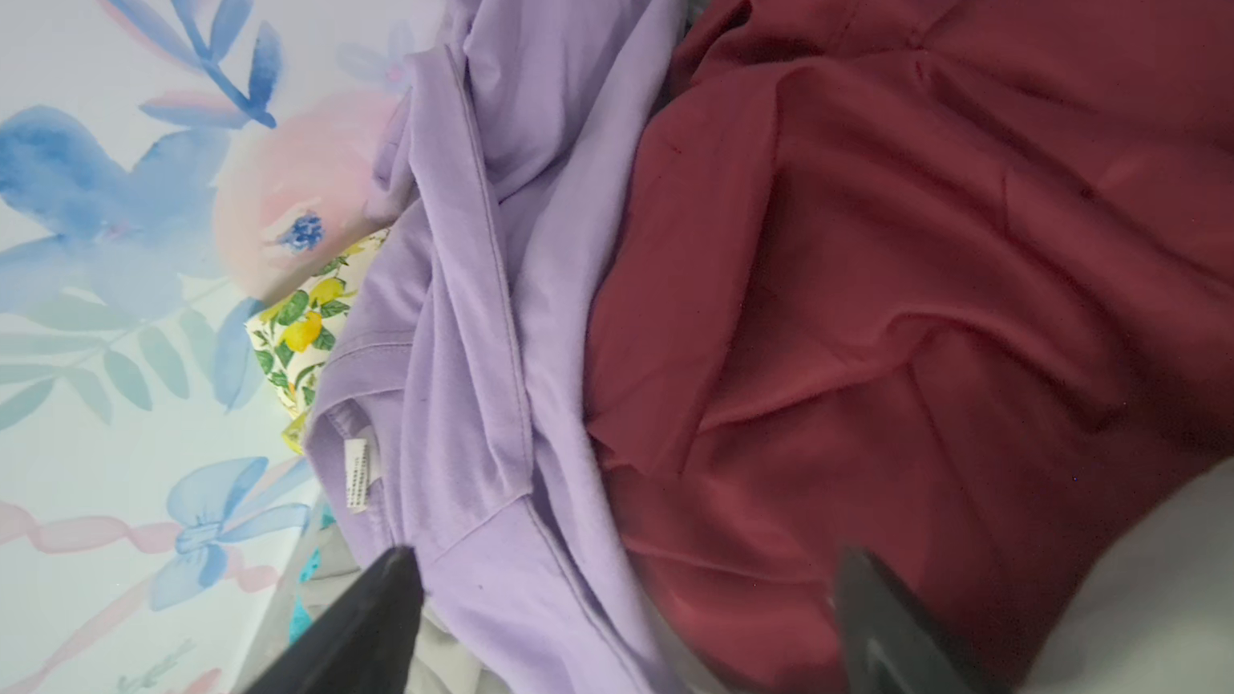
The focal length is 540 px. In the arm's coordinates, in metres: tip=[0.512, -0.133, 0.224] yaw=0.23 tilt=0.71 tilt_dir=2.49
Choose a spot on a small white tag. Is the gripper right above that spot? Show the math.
Small white tag: pixel (355, 444)
Going straight down, the gripper lands at: (736, 469)
Gap right in the picture ≈ -0.147 m
Gap up in the picture ≈ -0.006 m (measured in the arm's xy plane; from this camera angle, the point appears above the landing spot)
Picture right, in the arm's axes = (cos(yaw), sin(yaw)) = (cos(0.23), sin(0.23)) = (0.974, 0.228)
Picture up, in the arm's axes = (-sin(yaw), cos(yaw)) = (-0.228, 0.974)
Move = gap right × picture right + gap up × picture up = -0.147 × (0.974, 0.228) + (-0.006) × (-0.228, 0.974) = (-0.142, -0.039) m
New position = tip + move = (0.512, -0.133) + (-0.142, -0.039) = (0.370, -0.172) m
Length of the move = √((-0.142)² + (-0.039)²) = 0.147 m
Lined up (within 0.02 m)? 0.147 ≥ 0.02, so no
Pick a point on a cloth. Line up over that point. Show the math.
Cloth: pixel (451, 375)
Going straight down, the gripper lands at: (736, 469)
Gap right in the picture ≈ -0.110 m
Gap up in the picture ≈ 0.020 m
Picture right, in the arm's axes = (cos(yaw), sin(yaw)) = (cos(0.23), sin(0.23)) = (0.974, 0.228)
Picture up, in the arm's axes = (-sin(yaw), cos(yaw)) = (-0.228, 0.974)
Move = gap right × picture right + gap up × picture up = -0.110 × (0.974, 0.228) + 0.020 × (-0.228, 0.974) = (-0.112, -0.006) m
New position = tip + move = (0.512, -0.133) + (-0.112, -0.006) = (0.400, -0.139) m
Length of the move = √((-0.112)² + (-0.006)²) = 0.112 m
Lined up to begin with (within 0.02 m)? 0.112 ≥ 0.02, so no
